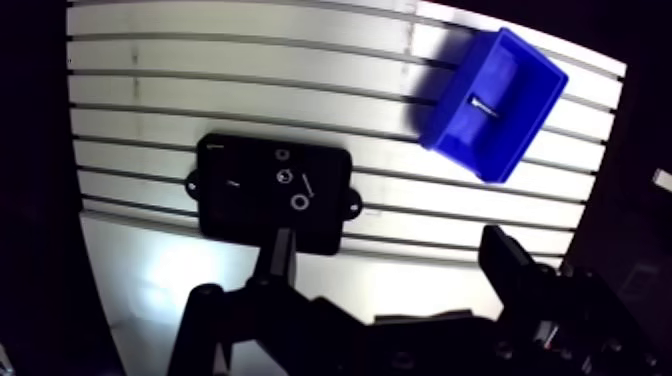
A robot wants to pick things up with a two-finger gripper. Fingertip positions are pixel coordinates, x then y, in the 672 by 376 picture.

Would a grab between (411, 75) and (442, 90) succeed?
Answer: No

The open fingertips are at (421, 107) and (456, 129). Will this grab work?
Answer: No

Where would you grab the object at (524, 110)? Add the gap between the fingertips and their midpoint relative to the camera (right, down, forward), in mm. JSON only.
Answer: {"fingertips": [[438, 92], [467, 107]], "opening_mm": 39, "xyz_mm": [147, -103, 403]}

